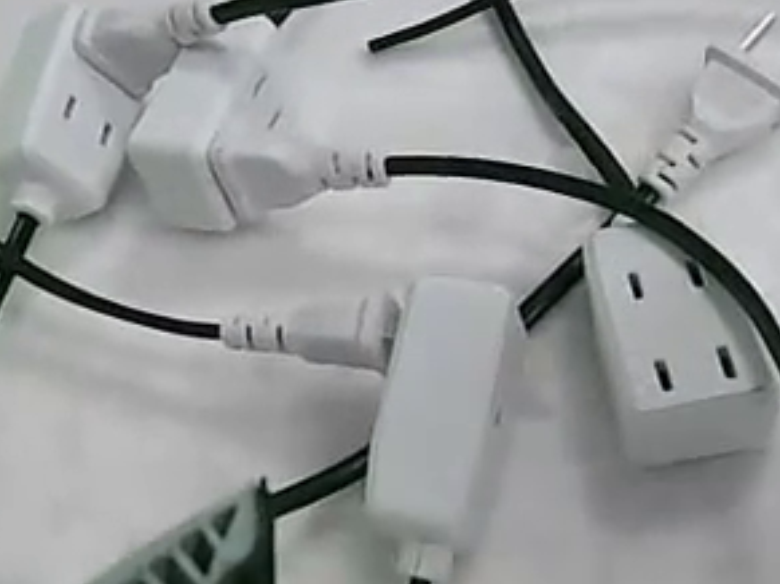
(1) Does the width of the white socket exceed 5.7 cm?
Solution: No
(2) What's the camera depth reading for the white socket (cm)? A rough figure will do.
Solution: 23 cm
